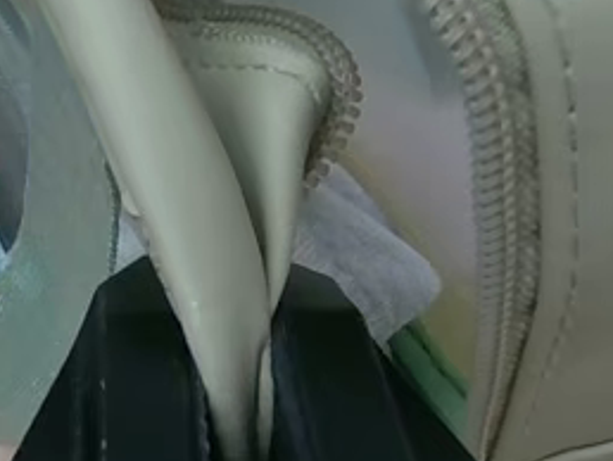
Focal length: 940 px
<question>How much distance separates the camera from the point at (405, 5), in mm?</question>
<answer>77 millimeters.</answer>
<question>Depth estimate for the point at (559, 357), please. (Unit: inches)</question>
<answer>3.8 inches.</answer>
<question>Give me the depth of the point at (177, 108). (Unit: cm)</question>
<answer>7.7 centimeters.</answer>
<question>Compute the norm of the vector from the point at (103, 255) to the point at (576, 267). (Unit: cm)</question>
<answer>5.5 centimeters.</answer>
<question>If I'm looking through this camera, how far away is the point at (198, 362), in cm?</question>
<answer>7.0 centimeters.</answer>
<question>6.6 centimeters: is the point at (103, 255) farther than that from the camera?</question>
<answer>Yes.</answer>
